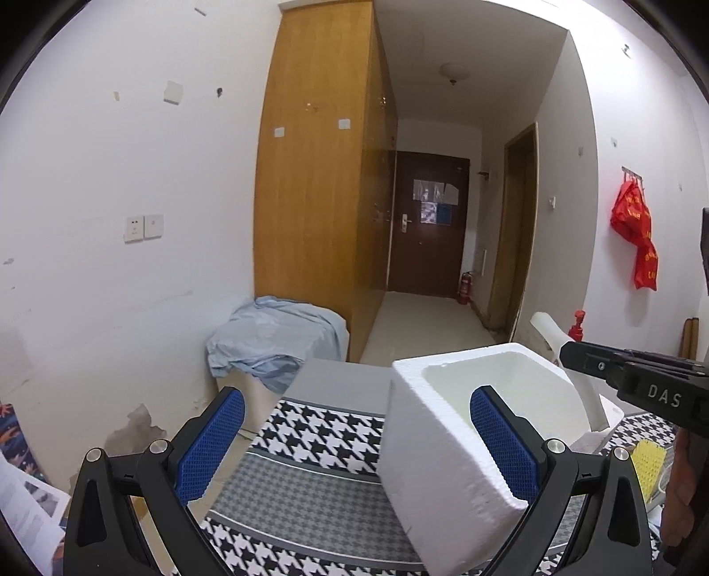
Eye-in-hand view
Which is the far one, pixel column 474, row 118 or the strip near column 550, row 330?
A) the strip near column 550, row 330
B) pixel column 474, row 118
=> B) pixel column 474, row 118
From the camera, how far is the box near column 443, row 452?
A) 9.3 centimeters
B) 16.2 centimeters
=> B) 16.2 centimeters
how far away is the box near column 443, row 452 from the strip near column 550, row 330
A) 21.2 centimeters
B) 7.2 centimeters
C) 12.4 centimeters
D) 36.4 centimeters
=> C) 12.4 centimeters
